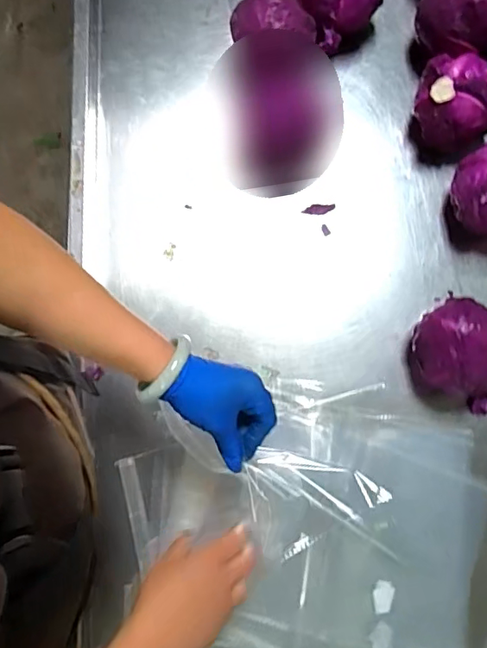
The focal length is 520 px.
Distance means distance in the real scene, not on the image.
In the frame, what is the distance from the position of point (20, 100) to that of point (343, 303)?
4.327 ft

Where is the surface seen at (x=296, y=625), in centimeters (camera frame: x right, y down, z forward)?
(6.1, 33.4, 60.5)

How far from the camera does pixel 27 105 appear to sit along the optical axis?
152.4 centimetres

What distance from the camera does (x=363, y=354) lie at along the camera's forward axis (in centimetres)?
65.6

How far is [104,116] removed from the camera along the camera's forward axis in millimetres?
725

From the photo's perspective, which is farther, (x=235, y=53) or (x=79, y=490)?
(x=235, y=53)

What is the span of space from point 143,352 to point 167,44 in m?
0.510

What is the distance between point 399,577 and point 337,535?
0.085m

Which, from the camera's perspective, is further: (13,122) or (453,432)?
(13,122)

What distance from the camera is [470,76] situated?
597mm

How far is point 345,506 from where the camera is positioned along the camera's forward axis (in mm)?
599

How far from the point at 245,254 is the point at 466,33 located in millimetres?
405

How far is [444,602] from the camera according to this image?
1.973 ft

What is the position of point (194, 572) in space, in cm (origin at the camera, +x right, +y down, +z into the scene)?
(-4.2, 21.8, 48.1)

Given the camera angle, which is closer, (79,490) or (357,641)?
(79,490)

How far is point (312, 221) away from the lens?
68.7 cm

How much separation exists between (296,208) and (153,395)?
34.8cm

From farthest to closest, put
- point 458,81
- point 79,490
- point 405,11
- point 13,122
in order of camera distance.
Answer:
point 13,122 > point 405,11 > point 458,81 > point 79,490

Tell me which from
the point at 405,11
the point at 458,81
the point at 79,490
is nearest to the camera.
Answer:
the point at 79,490

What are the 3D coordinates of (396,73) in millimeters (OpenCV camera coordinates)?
(221, -362, 717)

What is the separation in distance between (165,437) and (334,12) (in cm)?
59.0

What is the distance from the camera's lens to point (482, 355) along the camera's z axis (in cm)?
56.4

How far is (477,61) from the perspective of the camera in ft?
1.978
